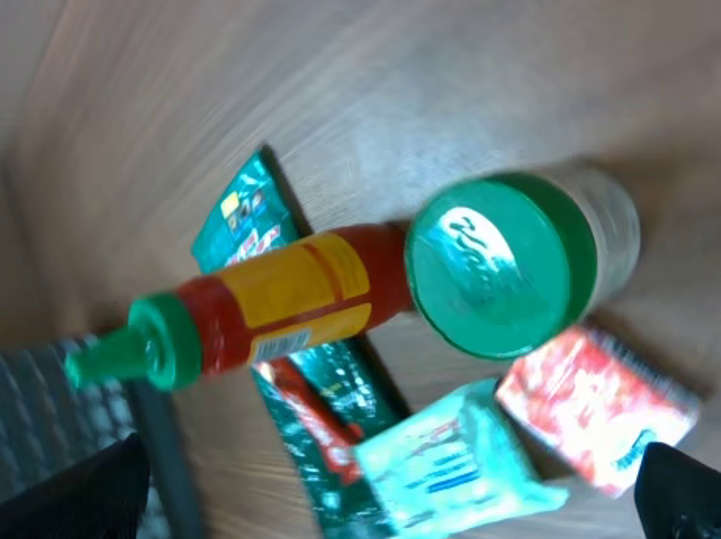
**Question:** Where do I need to move, side to side and up and down, to be pointing at the packet seen at column 448, row 469? Measure in m. A rough figure will do.
**Answer:** right: 0.03; down: 0.15

**Question:** left or right of the jaws: the bottle seen at column 305, row 296
**Answer:** left

**Question:** Does the TCP fall short of the bottle seen at column 305, row 296 after 0.07 meters along its heading? True or false?
**Answer:** True.

**Question:** how far forward along the approach axis is the packet seen at column 448, row 469 relative to the finger tips
Measure in m. A rough figure will do. Number only.
**Answer:** 0.15

